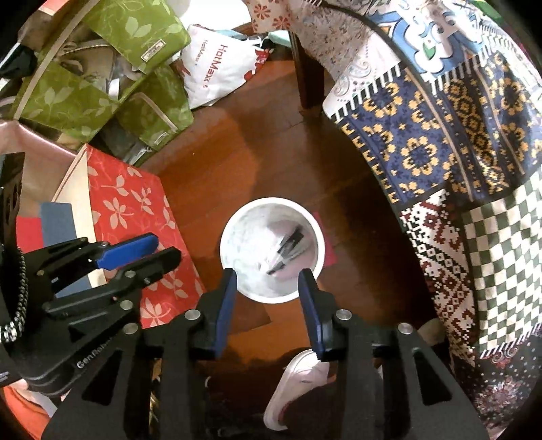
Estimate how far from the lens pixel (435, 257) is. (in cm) 18.1 cm
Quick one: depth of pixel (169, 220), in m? 0.588 m
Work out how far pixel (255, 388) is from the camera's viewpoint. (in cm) 51.7 cm
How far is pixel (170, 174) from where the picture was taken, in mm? 658 mm
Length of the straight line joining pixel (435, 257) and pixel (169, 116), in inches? 30.0 in
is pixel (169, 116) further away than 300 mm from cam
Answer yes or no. Yes
